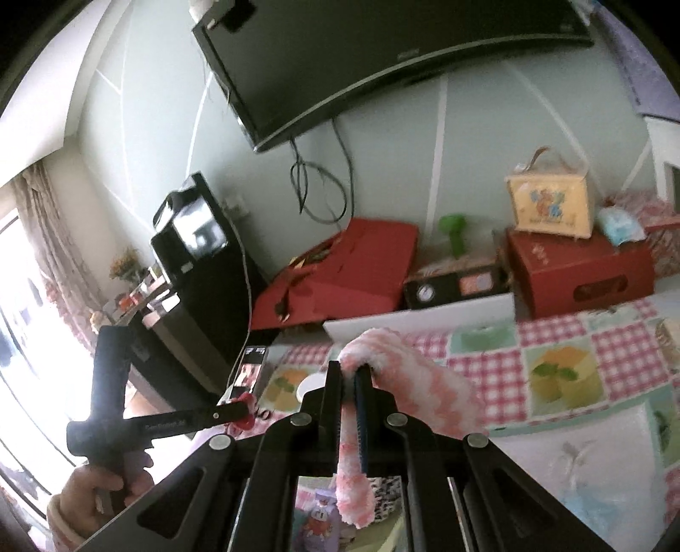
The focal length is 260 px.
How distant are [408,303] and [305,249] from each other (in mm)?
503

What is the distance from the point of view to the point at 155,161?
0.912 metres

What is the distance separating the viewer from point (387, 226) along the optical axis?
2.193ft

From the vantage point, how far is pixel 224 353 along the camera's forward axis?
72.3 centimetres

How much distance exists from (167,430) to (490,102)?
2.575 ft

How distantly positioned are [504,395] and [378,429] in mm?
300

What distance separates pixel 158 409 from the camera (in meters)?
0.748

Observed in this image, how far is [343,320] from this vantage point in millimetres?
565

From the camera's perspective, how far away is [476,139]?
48.9cm

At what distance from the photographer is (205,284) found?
0.713 m

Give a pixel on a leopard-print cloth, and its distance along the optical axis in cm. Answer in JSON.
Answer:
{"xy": [382, 492], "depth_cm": 22.0}

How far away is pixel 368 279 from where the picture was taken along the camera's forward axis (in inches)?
20.70

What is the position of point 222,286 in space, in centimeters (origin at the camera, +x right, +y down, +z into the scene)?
(-37.9, -4.1, 75.2)

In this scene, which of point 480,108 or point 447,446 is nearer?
point 447,446

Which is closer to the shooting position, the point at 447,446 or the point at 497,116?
the point at 447,446

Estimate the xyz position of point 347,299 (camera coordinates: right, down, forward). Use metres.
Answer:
(0.006, -0.001, 0.537)

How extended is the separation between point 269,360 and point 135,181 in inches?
56.22

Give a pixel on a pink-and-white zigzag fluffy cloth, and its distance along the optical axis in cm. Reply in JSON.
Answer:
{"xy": [407, 382], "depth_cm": 11.5}

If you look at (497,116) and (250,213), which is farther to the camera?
(250,213)
